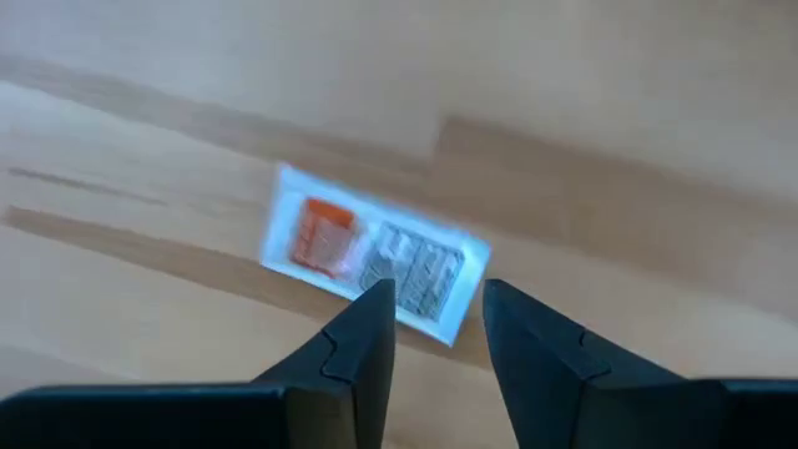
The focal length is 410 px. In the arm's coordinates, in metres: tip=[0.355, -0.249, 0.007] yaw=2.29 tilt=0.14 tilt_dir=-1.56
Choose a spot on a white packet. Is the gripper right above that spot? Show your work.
White packet: pixel (344, 241)
Going straight down, the gripper lands at: (445, 281)
Offset right in the picture ≈ -0.029 m
Offset up in the picture ≈ 0.012 m
Picture right, in the arm's axes = (cos(yaw), sin(yaw)) = (cos(2.29), sin(2.29)) = (-0.659, 0.752)
Picture up, in the arm's axes = (-sin(yaw), cos(yaw)) = (-0.752, -0.659)
Move = offset right * picture right + offset up * picture up = -0.029 * (-0.659, 0.752) + 0.012 * (-0.752, -0.659) = (0.010, -0.030) m
Goal = tip + move = (0.355, -0.249) + (0.010, -0.030) = (0.365, -0.279) m
Distance to move = sqrt(0.010^2 + (-0.030)^2) = 0.032 m
Lined up (within 0.02 m)? 0.032 >= 0.02, so no
